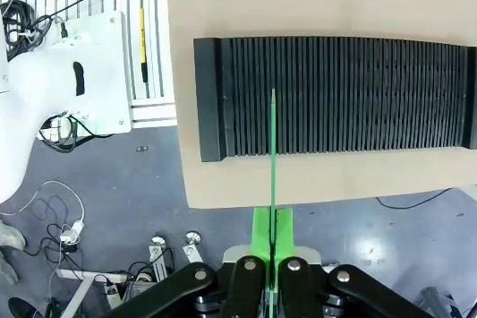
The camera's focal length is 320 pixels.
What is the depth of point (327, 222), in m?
1.571
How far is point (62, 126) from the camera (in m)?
0.586
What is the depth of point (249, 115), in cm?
47.2
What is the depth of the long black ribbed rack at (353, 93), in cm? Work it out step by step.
Real size ~ 17.6 cm
Edges: (340, 36), (344, 150)
Size in the image = sqrt((344 - 340)**2 + (150 - 36)**2) = 114 px
Distance from the camera = focal length * real size / size in the image = 320 * 17.6 / 114 = 49.4 cm
